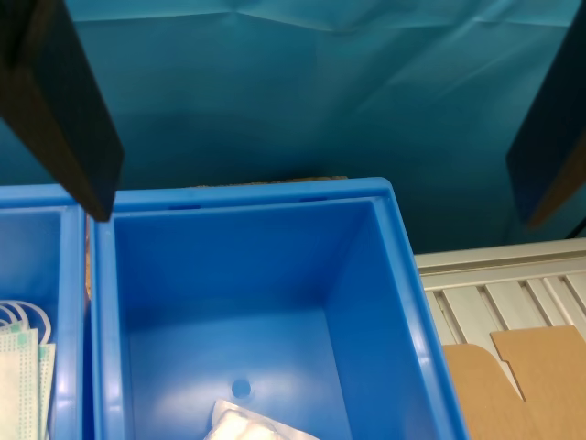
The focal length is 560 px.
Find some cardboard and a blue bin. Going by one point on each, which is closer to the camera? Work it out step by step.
Cardboard: at (546, 357), depth ≈ 43.7 cm
Blue bin: at (267, 298), depth ≈ 38.3 cm
Comparison: 38.3 < 43.7
Closer: blue bin
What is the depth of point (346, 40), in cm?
42.1
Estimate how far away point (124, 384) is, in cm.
23.8
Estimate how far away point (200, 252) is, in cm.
30.9
